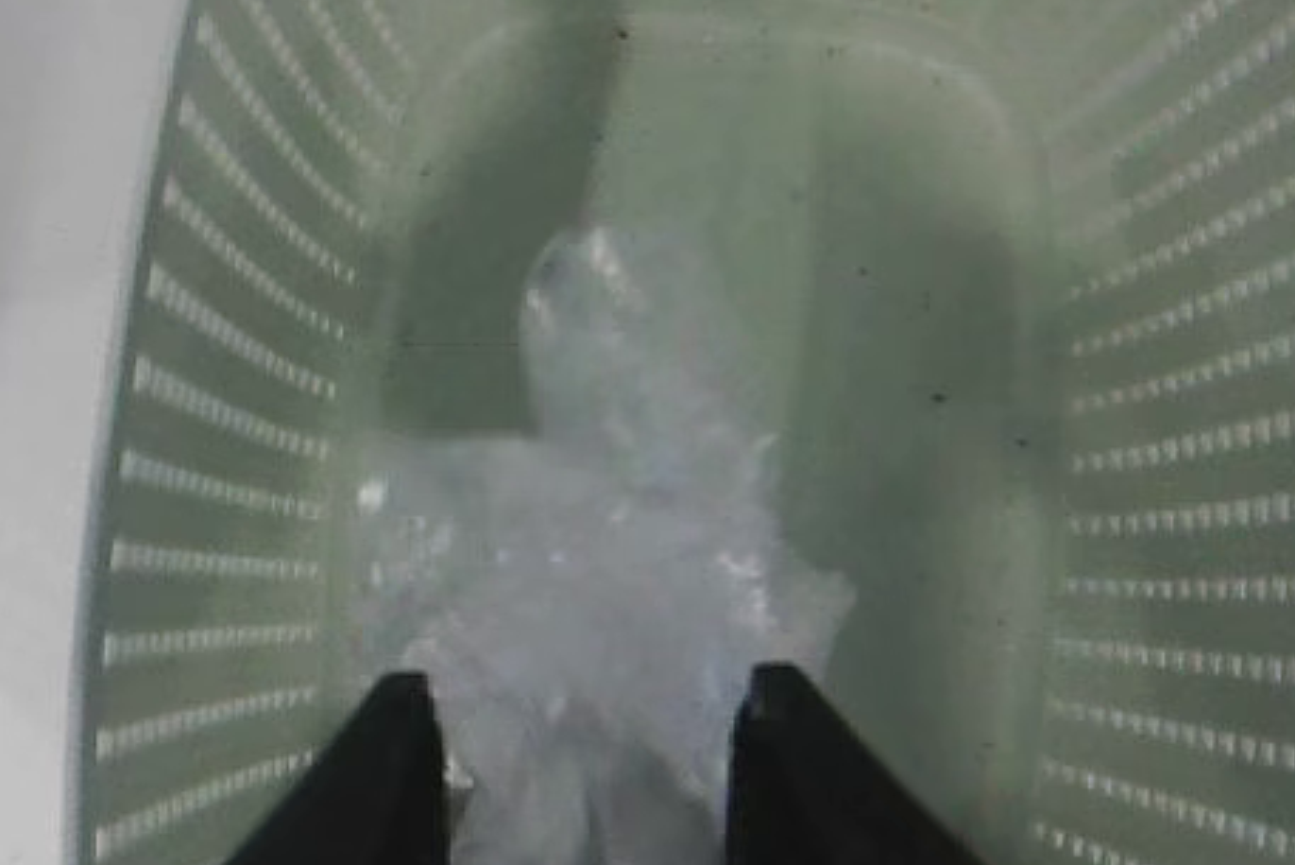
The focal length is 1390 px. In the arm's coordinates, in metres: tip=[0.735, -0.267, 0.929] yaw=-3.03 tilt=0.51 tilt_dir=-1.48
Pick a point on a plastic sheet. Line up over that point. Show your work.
Plastic sheet: pixel (602, 560)
Going straight down, the gripper lands at: (561, 622)
Offset right in the image ≈ 0.007 m
Offset up in the image ≈ 0.010 m
Image right, in the arm's axes = (cos(yaw), sin(yaw)) = (cos(-3.03), sin(-3.03)) = (-0.994, -0.111)
Image up, in the arm's axes = (-sin(yaw), cos(yaw)) = (0.111, -0.994)
Move = offset right × image right + offset up × image up = 0.007 × (-0.994, -0.111) + 0.010 × (0.111, -0.994) = (-0.006, -0.011) m
Goal = tip + move = (0.735, -0.267) + (-0.006, -0.011) = (0.729, -0.278) m
Distance to move = √((-0.006)² + (-0.011)²) = 0.013 m
Already lined up (within 0.02 m)? 0.013 < 0.02, so yes
